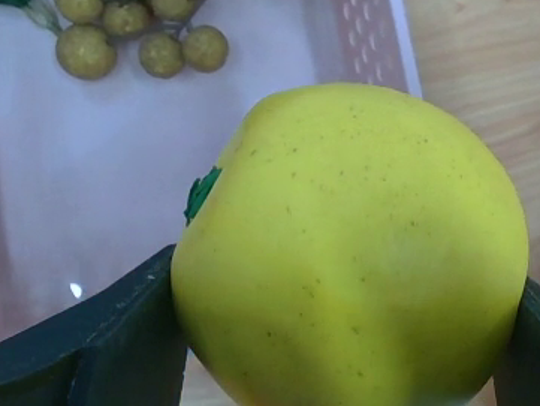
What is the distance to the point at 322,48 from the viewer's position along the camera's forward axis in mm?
319

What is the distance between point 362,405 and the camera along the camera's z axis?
0.345 feet

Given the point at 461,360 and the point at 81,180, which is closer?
the point at 461,360

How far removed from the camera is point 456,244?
0.103 meters

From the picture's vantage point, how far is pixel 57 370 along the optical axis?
0.262 ft

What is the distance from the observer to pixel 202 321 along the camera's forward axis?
0.115 metres

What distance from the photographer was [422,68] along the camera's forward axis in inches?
12.71

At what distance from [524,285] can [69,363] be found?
0.286 feet

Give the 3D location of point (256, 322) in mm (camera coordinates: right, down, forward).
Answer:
(-2, 21, 106)

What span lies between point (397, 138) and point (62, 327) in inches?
2.62

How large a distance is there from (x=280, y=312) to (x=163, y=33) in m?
0.210

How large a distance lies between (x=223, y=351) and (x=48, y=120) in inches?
9.18

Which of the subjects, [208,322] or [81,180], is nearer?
[208,322]

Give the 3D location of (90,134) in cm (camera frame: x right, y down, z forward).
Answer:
(-9.0, -3.5, 31.0)

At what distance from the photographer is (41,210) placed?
0.999ft

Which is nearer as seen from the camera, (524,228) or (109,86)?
(524,228)

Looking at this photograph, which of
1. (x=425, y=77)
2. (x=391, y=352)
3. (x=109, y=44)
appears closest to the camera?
(x=391, y=352)

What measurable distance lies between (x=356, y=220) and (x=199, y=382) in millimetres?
219

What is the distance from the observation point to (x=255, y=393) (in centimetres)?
11.3

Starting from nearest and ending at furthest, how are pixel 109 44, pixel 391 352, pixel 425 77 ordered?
pixel 391 352, pixel 109 44, pixel 425 77

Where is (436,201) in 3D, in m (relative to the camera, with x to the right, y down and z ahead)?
(0.030, 0.000, 0.104)

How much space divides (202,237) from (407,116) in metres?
0.046

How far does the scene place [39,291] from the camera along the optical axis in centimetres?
29.9
